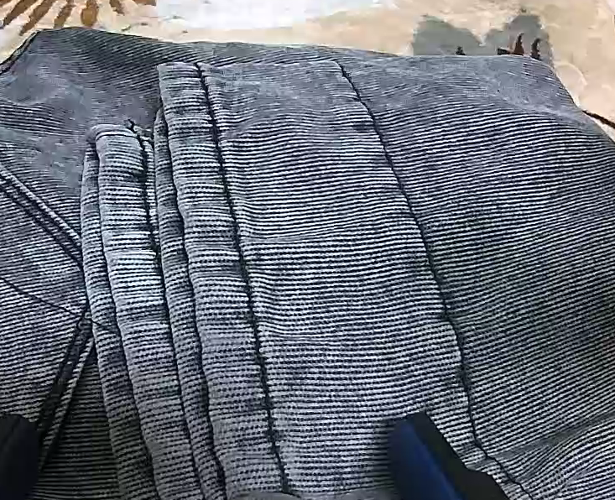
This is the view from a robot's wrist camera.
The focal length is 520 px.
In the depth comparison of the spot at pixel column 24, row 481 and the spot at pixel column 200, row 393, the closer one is the spot at pixel column 24, row 481.
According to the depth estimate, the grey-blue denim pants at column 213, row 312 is 12 centimeters from the camera.
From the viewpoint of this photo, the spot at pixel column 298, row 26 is 25 centimeters away.
